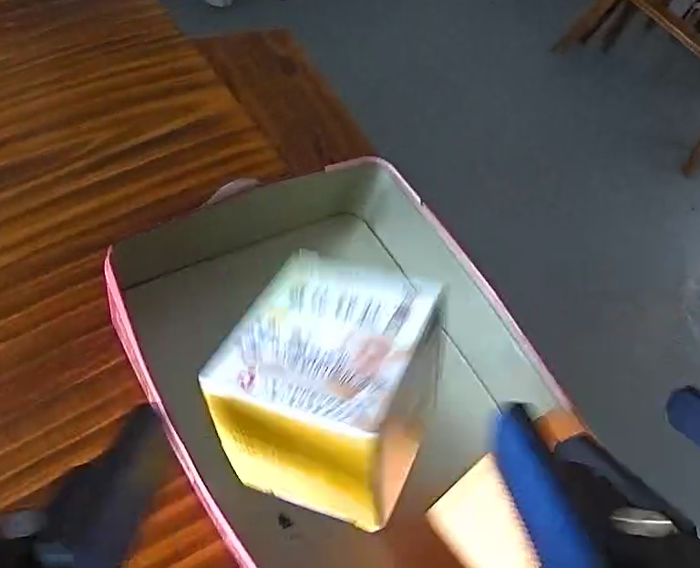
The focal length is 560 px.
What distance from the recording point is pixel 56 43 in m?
0.390

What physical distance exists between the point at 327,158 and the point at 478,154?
946mm

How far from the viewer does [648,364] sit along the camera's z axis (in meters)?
1.430

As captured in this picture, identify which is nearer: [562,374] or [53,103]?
[53,103]

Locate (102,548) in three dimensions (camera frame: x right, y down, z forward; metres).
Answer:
(-0.039, 0.043, 0.077)

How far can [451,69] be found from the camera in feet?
6.085

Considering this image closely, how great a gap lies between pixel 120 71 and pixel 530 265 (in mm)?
1279

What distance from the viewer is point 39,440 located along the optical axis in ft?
0.803

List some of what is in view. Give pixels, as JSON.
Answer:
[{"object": "tin", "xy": [130, 283]}]

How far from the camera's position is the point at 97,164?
341mm

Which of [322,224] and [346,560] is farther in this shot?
[322,224]

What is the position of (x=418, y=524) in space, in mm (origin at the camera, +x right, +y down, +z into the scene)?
(37, 128, 278)

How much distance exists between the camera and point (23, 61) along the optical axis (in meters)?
0.370

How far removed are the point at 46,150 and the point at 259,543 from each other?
28.3 centimetres

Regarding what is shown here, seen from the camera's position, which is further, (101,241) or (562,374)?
(562,374)

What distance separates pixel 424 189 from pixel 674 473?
3.427ft

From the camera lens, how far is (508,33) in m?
2.143

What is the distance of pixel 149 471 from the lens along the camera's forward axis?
0.099 metres
